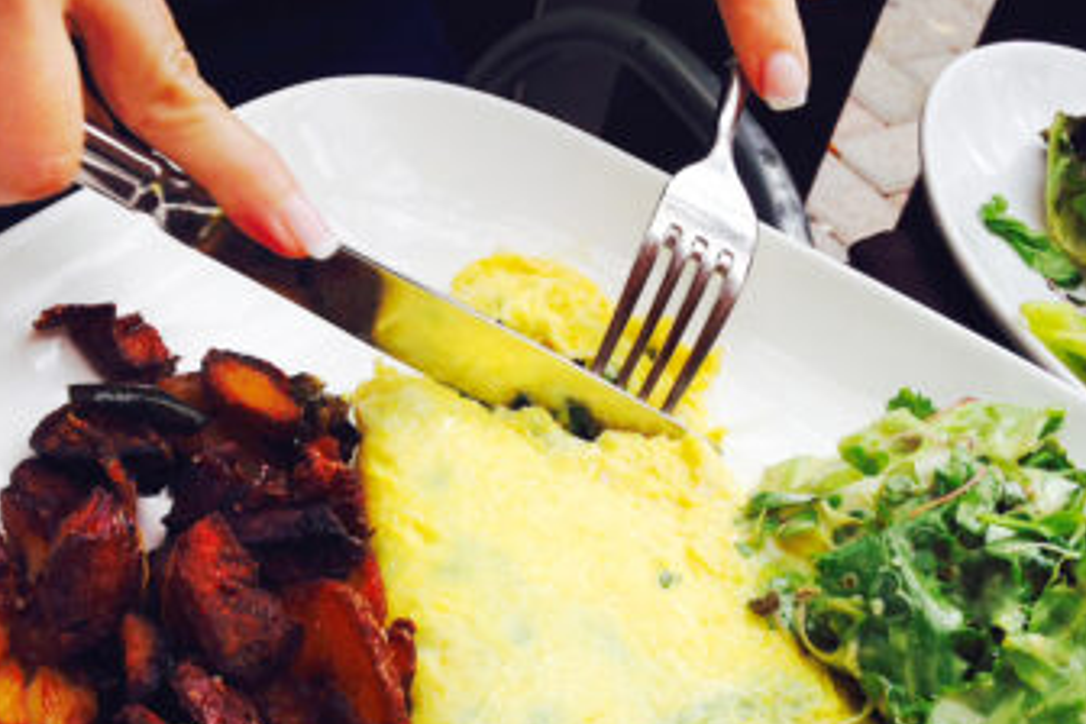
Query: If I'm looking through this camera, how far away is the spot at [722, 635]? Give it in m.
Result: 0.380 metres
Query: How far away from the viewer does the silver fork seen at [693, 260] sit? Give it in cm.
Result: 41.4 centimetres
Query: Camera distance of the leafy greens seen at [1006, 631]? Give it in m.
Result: 0.370 metres
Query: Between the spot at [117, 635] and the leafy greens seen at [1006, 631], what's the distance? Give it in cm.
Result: 17.4 centimetres
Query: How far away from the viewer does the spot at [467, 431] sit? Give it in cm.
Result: 40.1 centimetres
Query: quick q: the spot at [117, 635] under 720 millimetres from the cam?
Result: yes
